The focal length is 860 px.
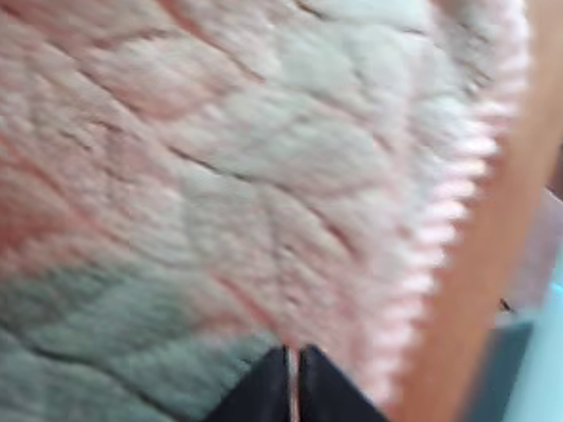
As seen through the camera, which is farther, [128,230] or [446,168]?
[446,168]

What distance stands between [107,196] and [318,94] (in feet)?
0.162

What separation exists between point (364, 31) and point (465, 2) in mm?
32

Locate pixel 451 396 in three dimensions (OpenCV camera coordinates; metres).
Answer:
(0.034, 0.037, 0.176)

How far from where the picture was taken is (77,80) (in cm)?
14.2

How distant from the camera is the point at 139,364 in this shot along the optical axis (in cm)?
13.7

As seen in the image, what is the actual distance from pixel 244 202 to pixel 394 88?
0.047 meters

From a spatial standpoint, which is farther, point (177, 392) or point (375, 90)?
point (375, 90)

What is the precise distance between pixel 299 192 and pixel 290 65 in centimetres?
2.5

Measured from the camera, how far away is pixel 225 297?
14.8 centimetres

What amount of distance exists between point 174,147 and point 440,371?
0.072 metres

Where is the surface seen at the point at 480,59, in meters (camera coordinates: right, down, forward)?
(0.045, -0.034, 0.195)

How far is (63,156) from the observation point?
0.138 m

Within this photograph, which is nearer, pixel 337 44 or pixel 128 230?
pixel 128 230

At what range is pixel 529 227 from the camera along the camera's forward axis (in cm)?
19.6

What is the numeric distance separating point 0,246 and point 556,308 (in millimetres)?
125

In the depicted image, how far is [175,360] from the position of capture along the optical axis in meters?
0.141

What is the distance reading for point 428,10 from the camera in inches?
7.44

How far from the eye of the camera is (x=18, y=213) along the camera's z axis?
13.2 centimetres

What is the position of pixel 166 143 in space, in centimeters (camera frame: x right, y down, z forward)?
(-2.0, -1.2, 14.7)

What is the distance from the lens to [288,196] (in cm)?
15.8
